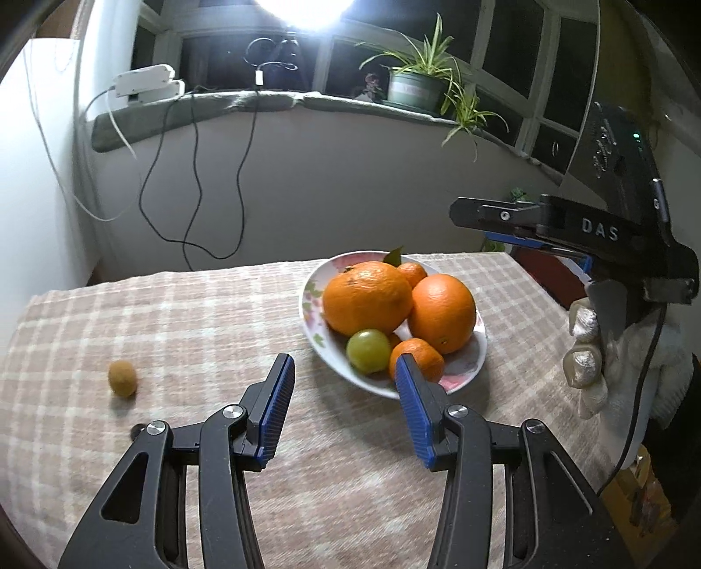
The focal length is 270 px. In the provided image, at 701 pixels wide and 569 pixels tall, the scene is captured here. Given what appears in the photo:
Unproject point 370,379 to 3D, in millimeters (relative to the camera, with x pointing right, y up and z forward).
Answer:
(18, -63, 186)

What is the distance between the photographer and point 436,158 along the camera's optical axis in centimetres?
59.6

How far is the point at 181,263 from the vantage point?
513 millimetres

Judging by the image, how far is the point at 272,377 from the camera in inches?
3.89

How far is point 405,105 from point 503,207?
57.5 cm

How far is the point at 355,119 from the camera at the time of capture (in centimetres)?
47.3

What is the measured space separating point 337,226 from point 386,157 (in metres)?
0.203

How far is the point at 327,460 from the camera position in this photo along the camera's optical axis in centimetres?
15.9

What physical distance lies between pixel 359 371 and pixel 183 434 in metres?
0.137

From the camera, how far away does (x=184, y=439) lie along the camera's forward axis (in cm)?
6.2

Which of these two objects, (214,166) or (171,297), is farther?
(214,166)

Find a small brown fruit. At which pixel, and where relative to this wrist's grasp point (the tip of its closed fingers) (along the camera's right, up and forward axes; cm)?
(123,377), offset (-17.2, -3.3, 1.7)

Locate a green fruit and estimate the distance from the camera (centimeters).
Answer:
(369, 350), 18.2 centimeters

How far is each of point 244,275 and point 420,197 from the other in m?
0.538

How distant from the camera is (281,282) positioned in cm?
29.0

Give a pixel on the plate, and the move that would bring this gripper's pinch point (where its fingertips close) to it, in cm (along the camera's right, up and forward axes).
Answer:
(307, 302), offset (-3.2, 2.5, 9.6)

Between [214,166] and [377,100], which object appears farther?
[377,100]

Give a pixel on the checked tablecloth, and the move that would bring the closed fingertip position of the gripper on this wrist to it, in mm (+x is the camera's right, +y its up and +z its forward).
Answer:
(175, 315), offset (-165, 11, 95)

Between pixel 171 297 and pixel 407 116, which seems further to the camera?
pixel 407 116

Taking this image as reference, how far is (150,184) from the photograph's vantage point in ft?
1.266

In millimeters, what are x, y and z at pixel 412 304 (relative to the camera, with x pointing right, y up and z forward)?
(55, -11, 215)
